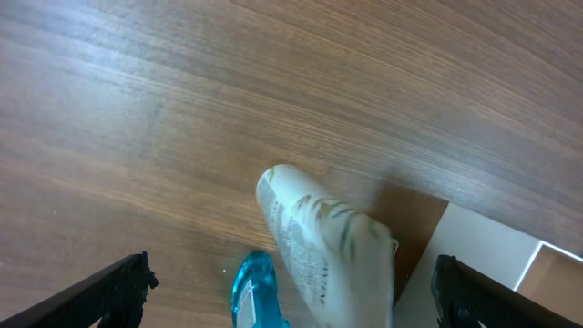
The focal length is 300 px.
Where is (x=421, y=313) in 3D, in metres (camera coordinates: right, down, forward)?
(0.135, 0.156, 0.306)

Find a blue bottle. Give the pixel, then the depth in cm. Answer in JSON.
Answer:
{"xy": [255, 292], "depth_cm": 24.2}

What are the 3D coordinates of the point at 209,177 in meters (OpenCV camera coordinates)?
(-0.077, 0.012, 0.278)

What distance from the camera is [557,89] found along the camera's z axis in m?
0.330

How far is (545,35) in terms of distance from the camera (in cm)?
31.4

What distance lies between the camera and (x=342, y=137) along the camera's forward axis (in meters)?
0.295

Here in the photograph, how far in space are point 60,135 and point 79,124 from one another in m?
0.018

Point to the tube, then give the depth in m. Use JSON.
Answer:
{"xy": [318, 246], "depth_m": 0.119}

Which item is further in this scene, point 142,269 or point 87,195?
point 87,195

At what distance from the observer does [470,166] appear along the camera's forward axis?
1.077 feet

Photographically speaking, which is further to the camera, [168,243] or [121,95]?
[168,243]

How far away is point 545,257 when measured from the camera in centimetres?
37.1

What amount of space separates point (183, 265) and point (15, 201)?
0.152 m

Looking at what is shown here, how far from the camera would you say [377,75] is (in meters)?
0.290

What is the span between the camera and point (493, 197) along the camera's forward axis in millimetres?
342

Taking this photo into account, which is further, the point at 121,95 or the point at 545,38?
the point at 545,38

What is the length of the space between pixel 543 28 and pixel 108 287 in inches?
17.02

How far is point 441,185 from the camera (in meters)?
0.326

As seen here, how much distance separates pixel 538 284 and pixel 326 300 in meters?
0.416
